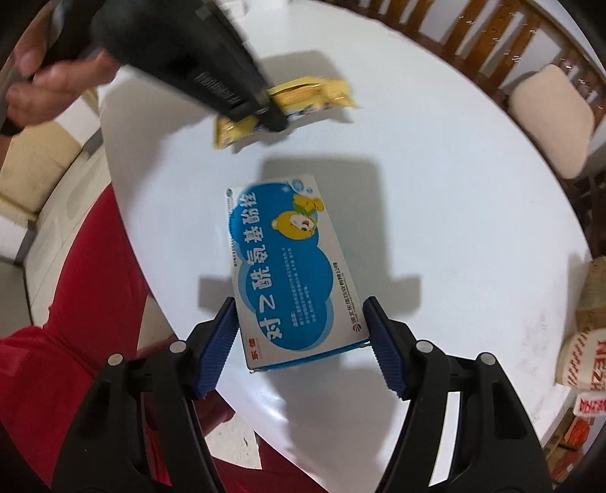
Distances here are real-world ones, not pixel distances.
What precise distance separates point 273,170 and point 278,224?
0.079 metres

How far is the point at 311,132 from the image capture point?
0.201 m

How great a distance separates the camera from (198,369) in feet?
0.216

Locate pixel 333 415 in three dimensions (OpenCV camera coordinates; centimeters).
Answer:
(2.3, 13.2, 14.2)

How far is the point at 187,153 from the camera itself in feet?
0.653

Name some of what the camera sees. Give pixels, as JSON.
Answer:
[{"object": "red-clothed person", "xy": [76, 341]}]

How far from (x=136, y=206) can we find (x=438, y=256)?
283 mm

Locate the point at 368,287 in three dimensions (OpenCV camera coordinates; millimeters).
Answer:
(48, 32, 166)

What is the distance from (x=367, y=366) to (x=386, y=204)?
0.421 ft

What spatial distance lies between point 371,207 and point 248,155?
0.382ft

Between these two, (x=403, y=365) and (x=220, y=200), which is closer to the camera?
(x=403, y=365)

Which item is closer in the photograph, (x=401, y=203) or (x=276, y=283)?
(x=276, y=283)

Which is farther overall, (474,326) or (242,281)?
(474,326)

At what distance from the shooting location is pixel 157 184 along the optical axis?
192 mm

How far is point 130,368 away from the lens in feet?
0.197

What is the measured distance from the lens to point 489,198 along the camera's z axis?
18.6 cm

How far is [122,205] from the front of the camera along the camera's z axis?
18.8 cm

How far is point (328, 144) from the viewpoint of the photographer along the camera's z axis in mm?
197
